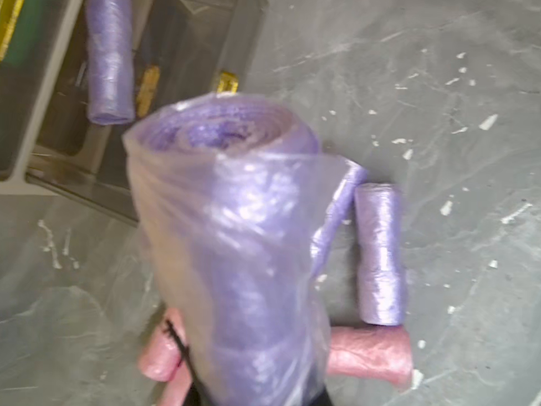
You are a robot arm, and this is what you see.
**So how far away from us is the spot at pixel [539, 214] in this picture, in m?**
0.320 metres

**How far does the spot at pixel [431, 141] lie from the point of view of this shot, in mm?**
335 millimetres

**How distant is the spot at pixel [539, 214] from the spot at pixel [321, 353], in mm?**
314 millimetres

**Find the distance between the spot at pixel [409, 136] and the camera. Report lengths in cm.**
33.9 centimetres

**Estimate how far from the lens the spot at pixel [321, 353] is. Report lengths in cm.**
8.6 centimetres

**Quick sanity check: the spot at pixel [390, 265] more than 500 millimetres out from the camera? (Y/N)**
N

